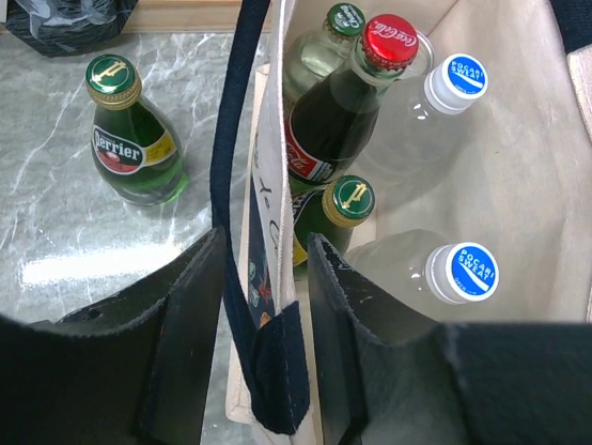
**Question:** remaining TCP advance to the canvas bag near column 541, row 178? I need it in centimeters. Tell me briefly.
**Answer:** Approximately 8 cm.

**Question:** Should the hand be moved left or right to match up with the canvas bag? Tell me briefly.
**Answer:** The canvas bag? right.

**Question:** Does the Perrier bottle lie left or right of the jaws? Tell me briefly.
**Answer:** The Perrier bottle? left.

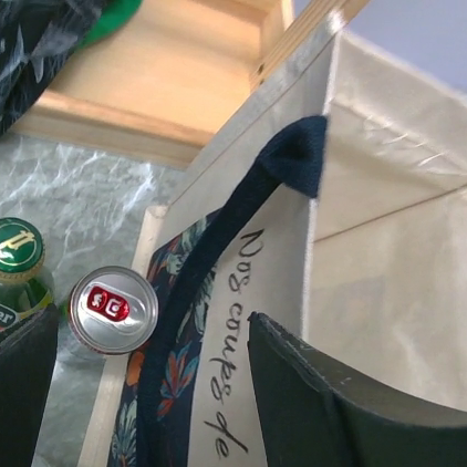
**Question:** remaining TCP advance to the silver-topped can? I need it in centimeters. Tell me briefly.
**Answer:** Approximately 6 cm.

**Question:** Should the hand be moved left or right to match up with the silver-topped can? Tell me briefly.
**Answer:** The silver-topped can? left.

